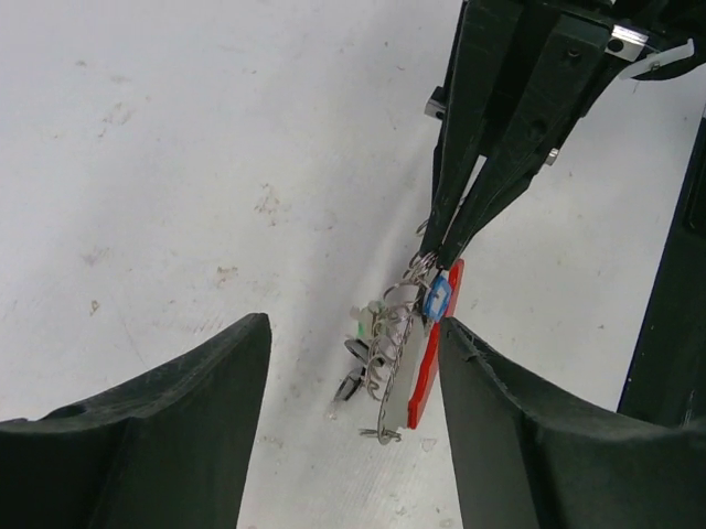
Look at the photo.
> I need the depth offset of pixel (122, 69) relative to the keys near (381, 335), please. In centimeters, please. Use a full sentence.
The extra depth of pixel (122, 69) over the keys near (381, 335) is 15.3 centimeters.
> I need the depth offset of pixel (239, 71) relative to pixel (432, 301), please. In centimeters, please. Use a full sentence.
The extra depth of pixel (239, 71) over pixel (432, 301) is 18.3 centimeters.
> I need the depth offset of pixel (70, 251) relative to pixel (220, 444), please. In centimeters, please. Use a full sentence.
The extra depth of pixel (70, 251) over pixel (220, 444) is 26.2 centimeters.
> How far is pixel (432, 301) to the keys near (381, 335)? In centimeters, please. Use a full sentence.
Taking depth into account, pixel (432, 301) and the keys near (381, 335) are 3.4 centimeters apart.
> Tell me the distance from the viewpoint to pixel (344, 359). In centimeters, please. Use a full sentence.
In this image, the depth of pixel (344, 359) is roughly 37.8 centimeters.
